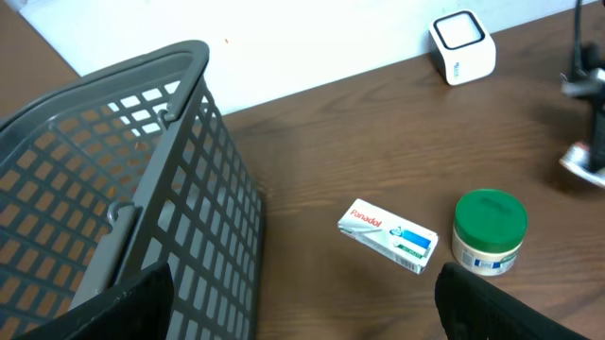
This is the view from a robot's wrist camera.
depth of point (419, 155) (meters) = 0.496
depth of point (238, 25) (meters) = 0.615
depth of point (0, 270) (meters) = 0.316
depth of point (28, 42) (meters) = 0.583
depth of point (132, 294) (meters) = 0.075
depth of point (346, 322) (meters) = 0.364
